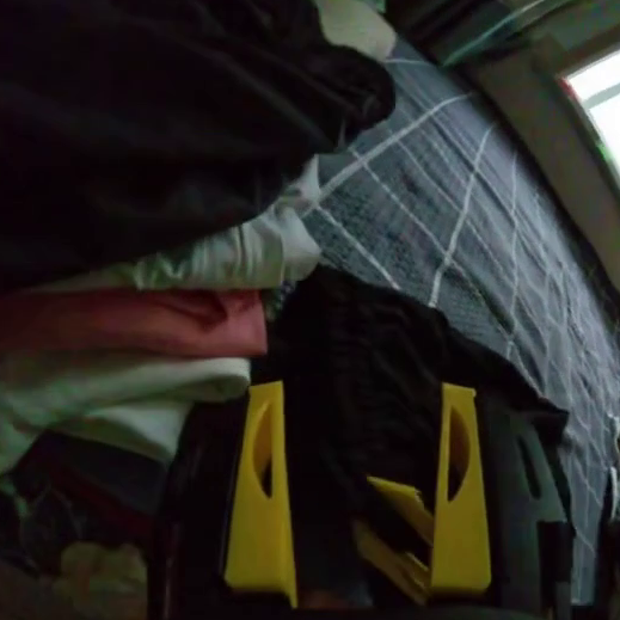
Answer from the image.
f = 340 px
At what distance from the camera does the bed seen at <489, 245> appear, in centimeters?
roughly 74.9 centimeters
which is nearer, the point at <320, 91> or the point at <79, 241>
the point at <79, 241>
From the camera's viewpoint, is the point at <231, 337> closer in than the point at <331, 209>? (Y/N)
Y
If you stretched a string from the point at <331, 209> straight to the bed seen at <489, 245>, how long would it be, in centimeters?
roughly 50.9 centimeters
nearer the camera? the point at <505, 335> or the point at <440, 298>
the point at <440, 298>
